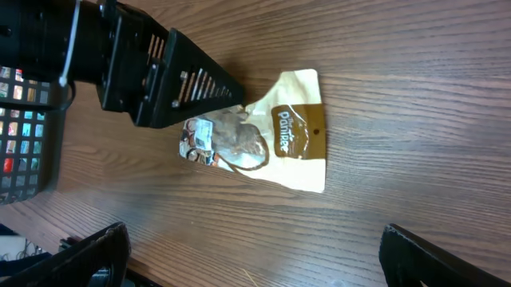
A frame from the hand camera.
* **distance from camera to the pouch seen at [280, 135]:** 329 millimeters
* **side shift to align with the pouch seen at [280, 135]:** 32 millimeters right
